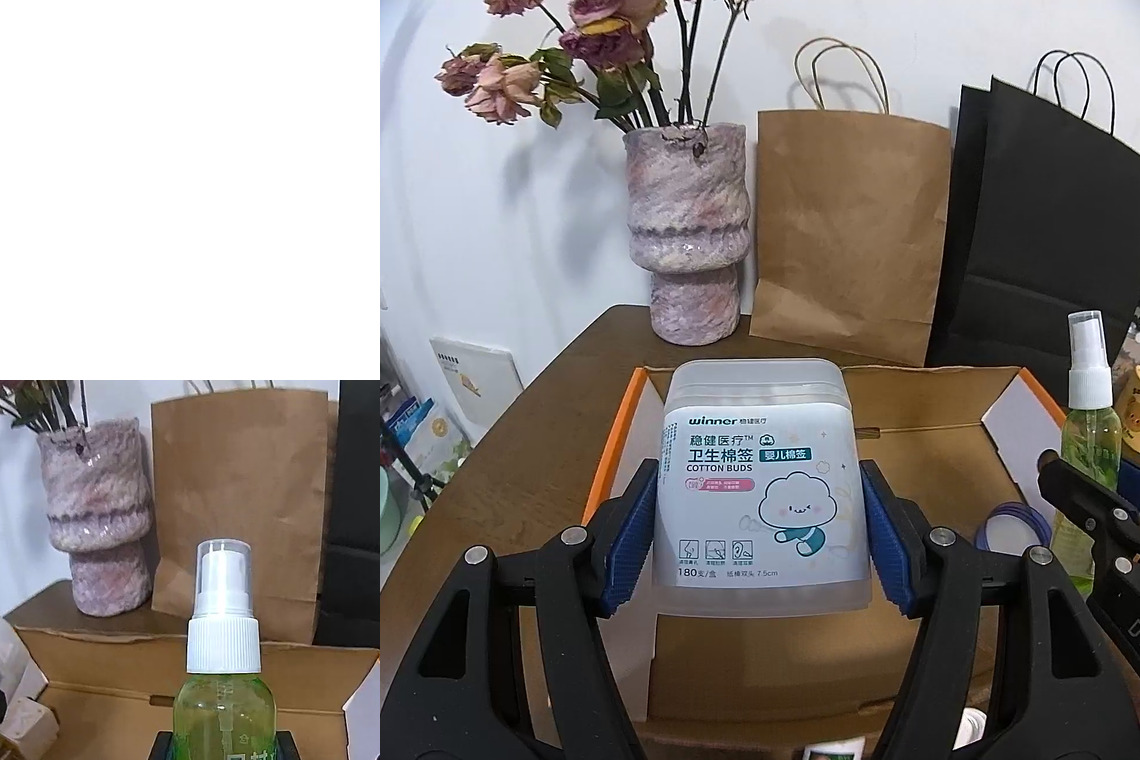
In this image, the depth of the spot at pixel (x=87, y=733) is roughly 10.7 inches.
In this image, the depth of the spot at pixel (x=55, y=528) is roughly 16.3 inches.
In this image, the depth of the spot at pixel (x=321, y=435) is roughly 12.4 inches.
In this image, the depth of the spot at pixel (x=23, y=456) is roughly 22.4 inches.
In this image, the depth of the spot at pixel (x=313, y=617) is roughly 14.0 inches.
